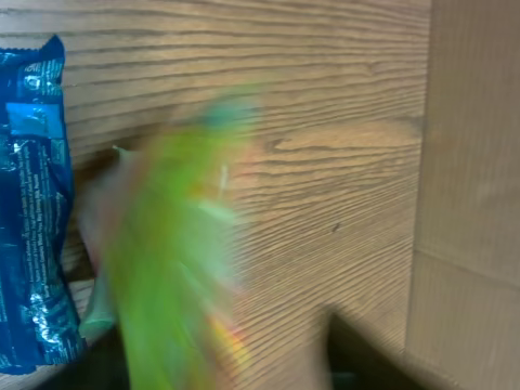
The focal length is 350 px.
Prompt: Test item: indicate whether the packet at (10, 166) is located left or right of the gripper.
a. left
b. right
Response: a

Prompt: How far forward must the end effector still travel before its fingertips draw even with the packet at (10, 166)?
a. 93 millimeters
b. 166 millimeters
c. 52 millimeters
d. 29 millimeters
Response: a

